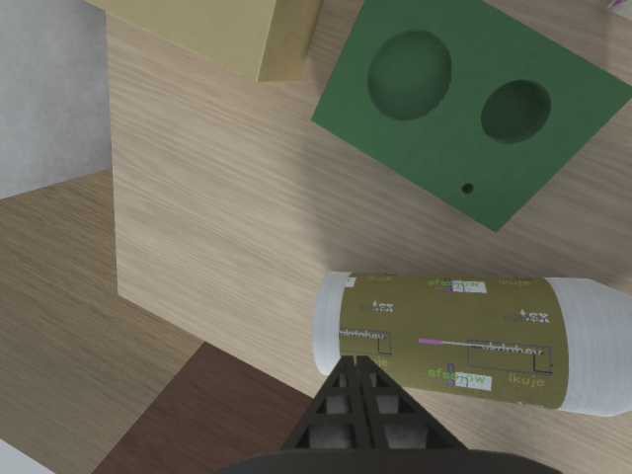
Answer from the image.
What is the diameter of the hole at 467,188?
0.5 cm
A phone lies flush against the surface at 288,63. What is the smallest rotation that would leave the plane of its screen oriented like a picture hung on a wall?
0 degrees
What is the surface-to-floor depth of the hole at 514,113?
1.4 cm
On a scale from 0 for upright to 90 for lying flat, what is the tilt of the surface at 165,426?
0 degrees
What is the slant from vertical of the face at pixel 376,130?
90 degrees
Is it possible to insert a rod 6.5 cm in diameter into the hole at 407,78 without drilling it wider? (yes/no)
no
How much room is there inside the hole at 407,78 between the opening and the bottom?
0.7 cm
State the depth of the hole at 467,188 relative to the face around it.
0.6 cm
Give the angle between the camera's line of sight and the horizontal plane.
58 degrees
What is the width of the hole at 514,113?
2.5 cm
